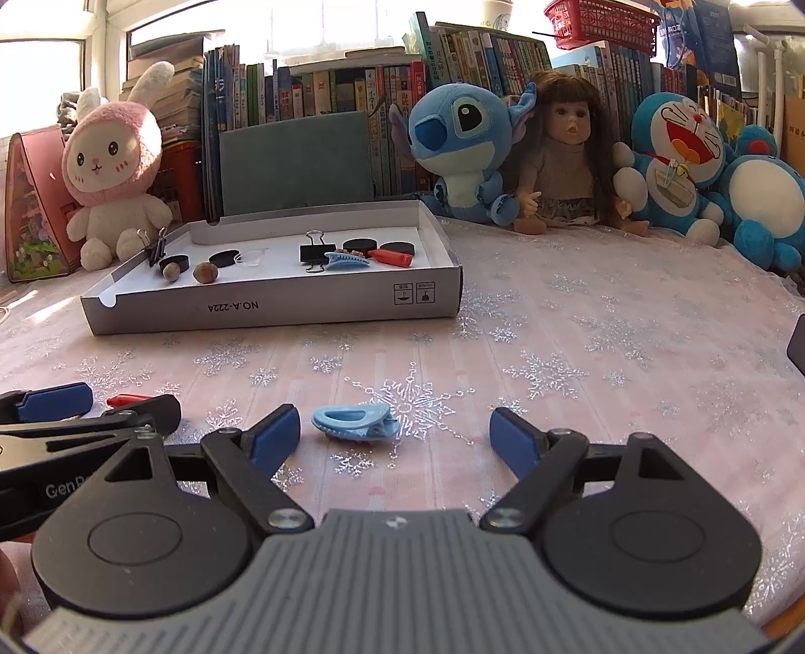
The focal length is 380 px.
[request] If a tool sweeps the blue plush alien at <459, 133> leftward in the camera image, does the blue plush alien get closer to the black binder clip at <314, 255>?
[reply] Yes.
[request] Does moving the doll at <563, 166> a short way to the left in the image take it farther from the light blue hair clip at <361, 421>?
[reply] No.
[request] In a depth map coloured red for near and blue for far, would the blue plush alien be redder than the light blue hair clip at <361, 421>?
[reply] No.
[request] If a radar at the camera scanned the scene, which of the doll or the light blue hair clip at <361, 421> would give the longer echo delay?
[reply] The doll.
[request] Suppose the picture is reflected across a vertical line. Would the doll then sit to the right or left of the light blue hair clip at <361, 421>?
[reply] Left.
